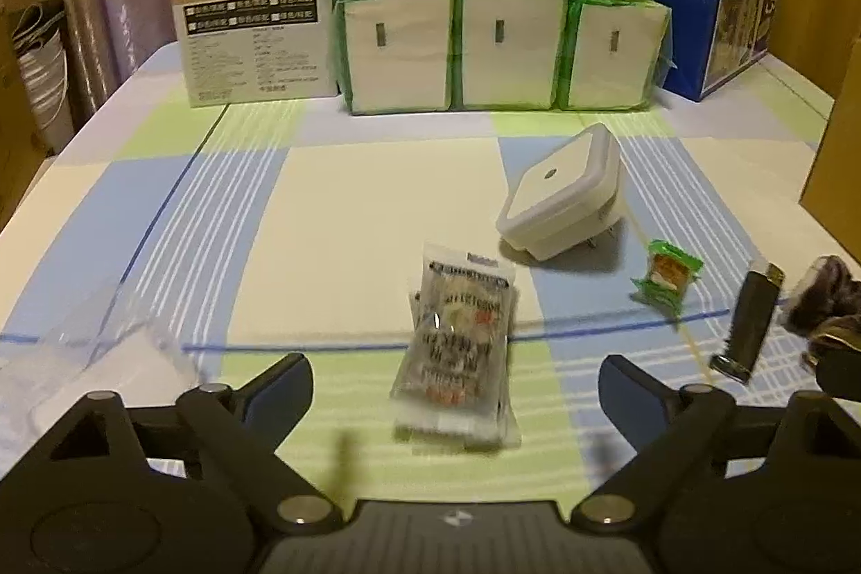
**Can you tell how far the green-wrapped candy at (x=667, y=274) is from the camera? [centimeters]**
24.0cm

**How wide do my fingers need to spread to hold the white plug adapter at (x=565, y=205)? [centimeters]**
7.0cm

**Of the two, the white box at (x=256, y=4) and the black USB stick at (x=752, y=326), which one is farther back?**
the white box

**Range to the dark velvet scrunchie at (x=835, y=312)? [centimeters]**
20.3cm

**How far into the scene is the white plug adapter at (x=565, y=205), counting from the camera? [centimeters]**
22.9cm

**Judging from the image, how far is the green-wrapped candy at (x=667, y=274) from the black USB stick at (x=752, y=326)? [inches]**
2.0in

